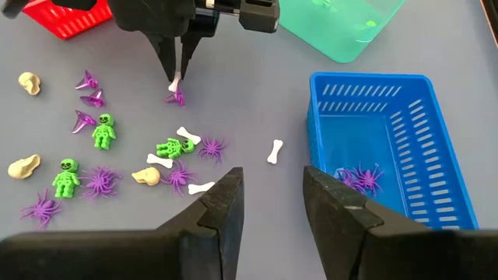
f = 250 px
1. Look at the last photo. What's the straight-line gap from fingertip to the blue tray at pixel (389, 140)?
Something like 20.9 centimetres.
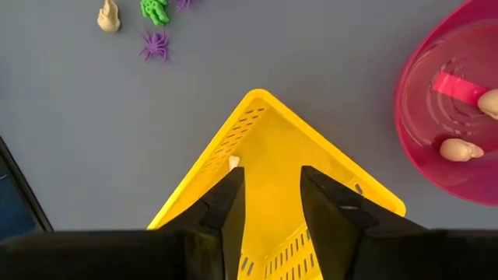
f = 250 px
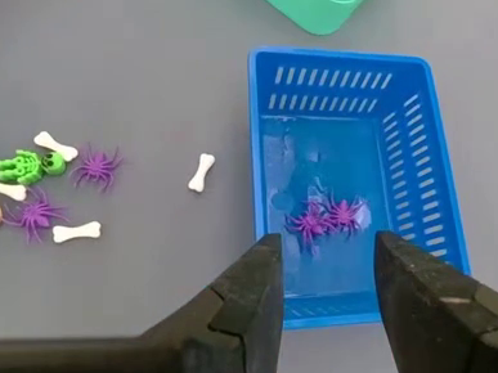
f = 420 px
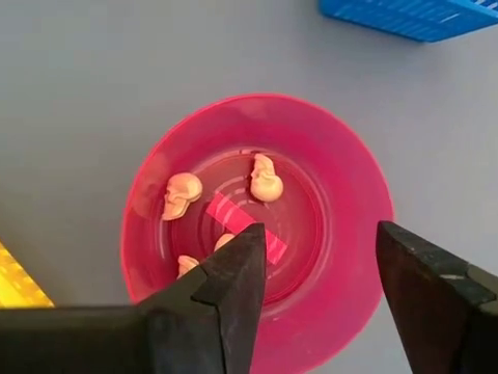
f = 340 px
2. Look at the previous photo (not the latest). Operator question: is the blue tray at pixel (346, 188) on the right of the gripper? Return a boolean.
True
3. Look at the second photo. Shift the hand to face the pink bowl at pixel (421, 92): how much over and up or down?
The offset is 10.7 centimetres to the right and 2.5 centimetres up.
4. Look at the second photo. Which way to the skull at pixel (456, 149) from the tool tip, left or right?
Right, no doubt.
